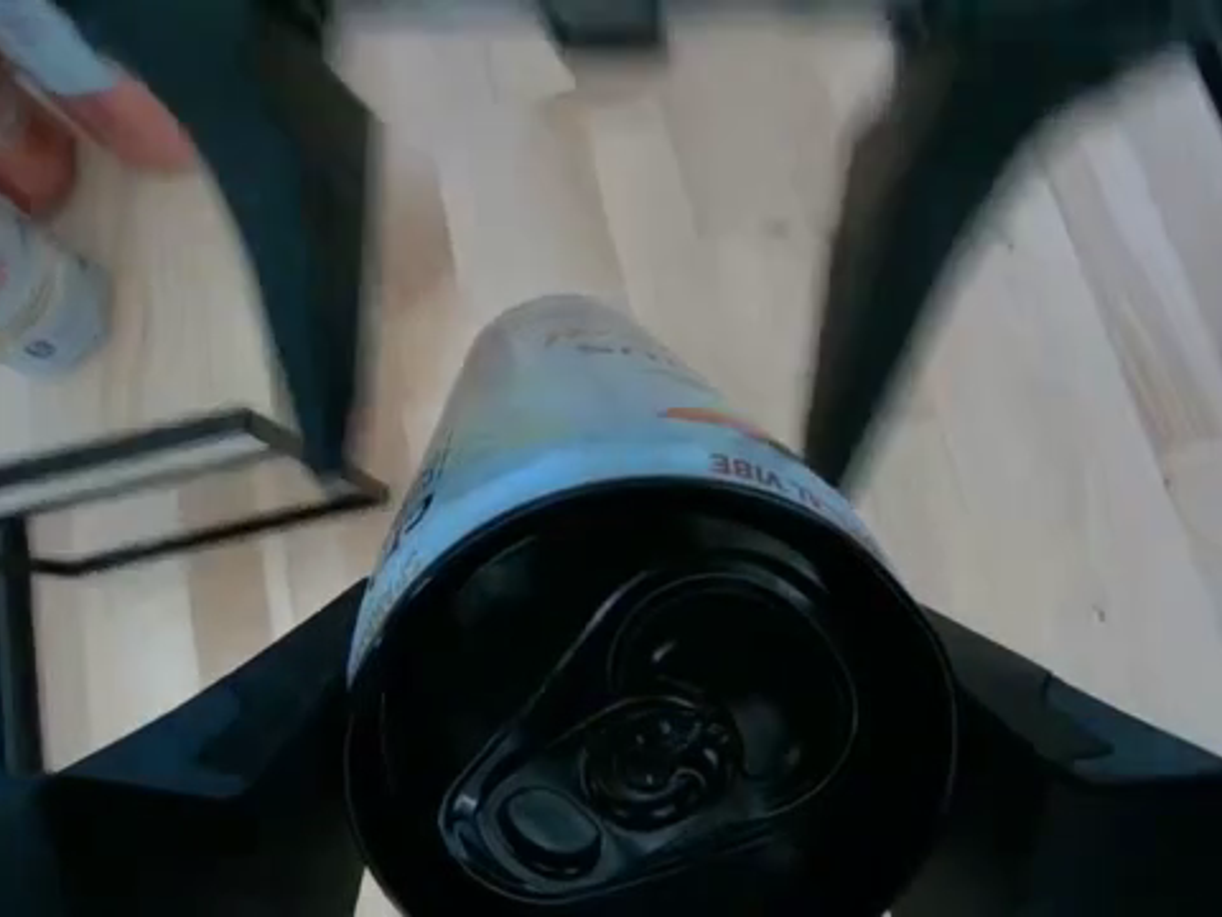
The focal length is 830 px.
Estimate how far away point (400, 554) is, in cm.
8.1
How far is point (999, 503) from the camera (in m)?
0.42
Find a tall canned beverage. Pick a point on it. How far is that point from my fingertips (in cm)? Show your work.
Where the fingertips would meet: pixel (588, 611), depth ~ 11.0 cm
Tall canned beverage: pixel (653, 729), depth ~ 7.5 cm
Ahead = object depth - fingertip depth = 7.5 - 11.0 = -3.5 cm
Right of the fingertips ~ 0.3 cm
Down from the fingertips ~ 0.5 cm
Total distance = sqrt(ahead**2 + right**2 + down**2) = sqrt((-3.5)**2 + 0.3**2 + 0.5**2) = 3.5 cm
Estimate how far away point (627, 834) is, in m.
0.08
